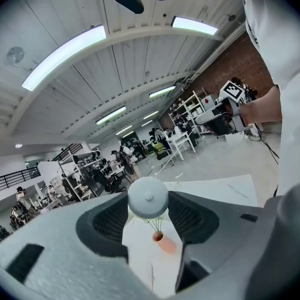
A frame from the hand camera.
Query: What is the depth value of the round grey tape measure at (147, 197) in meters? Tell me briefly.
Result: 0.09 metres, roughly.
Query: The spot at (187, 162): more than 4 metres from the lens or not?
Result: no
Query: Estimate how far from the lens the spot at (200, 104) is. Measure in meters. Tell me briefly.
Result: Roughly 3.10 metres.
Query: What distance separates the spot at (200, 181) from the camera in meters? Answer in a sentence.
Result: The spot at (200, 181) sits about 0.57 metres away.
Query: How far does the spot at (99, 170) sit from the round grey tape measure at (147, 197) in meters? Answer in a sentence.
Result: It's about 3.36 metres.
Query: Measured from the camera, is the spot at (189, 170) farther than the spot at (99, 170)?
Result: no
